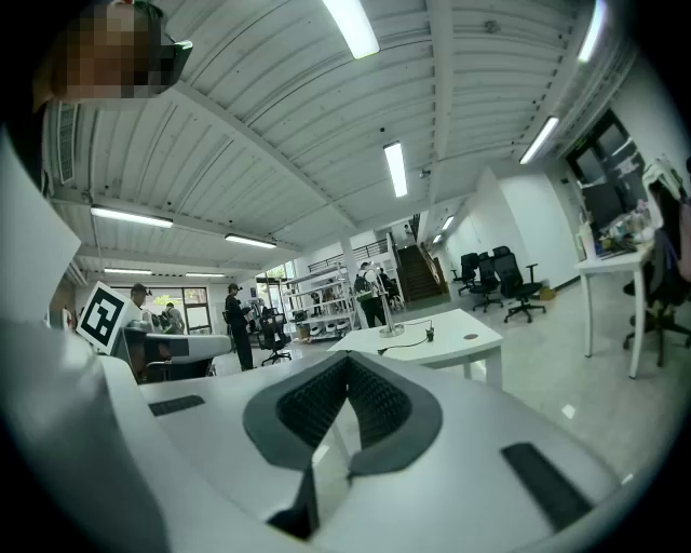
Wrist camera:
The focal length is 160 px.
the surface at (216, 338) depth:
0.15 m
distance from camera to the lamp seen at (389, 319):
0.91 m
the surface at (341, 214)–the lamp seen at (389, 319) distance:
2.92 m
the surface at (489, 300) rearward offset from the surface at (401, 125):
1.15 m
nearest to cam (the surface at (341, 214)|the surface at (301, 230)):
the surface at (341, 214)
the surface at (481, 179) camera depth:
2.73 m
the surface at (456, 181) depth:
2.97 m
